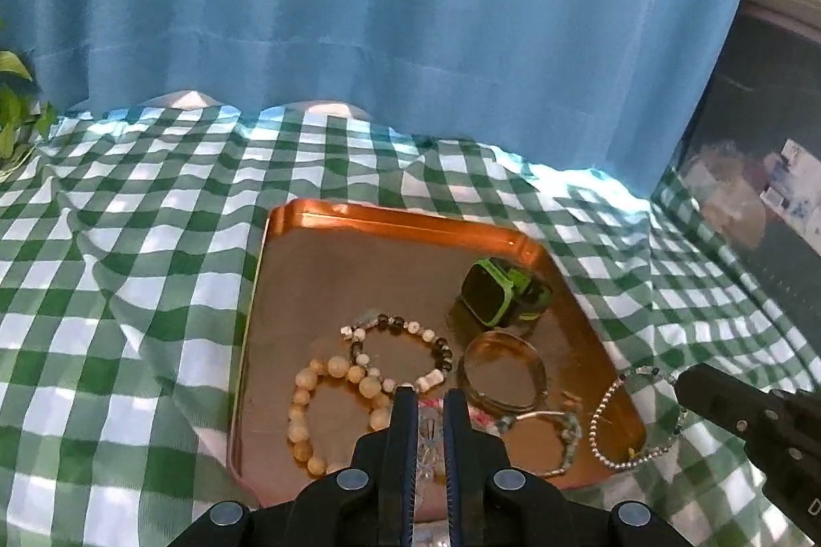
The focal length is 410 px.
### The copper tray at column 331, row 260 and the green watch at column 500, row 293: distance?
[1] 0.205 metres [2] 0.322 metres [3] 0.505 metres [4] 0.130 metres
4

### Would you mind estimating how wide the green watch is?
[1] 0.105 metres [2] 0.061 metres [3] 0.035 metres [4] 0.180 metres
2

